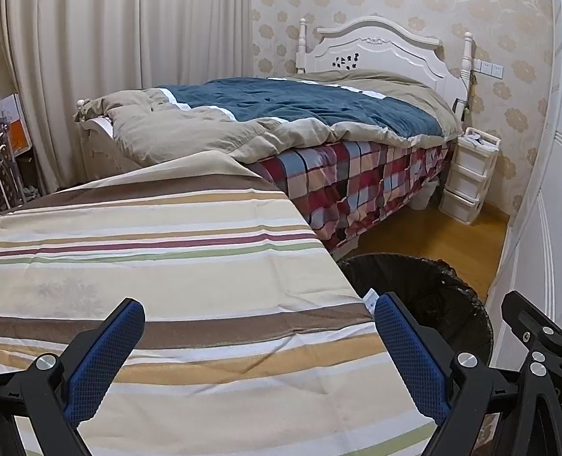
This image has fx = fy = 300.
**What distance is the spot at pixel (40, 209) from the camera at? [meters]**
0.372 meters

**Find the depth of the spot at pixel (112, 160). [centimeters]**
107.5 centimeters

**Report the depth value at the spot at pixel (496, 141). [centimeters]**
154.5 centimeters

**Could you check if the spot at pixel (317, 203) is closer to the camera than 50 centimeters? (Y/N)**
N

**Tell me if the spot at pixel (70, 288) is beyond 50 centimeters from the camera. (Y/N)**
N

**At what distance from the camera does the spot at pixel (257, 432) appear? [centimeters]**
16.6 centimeters

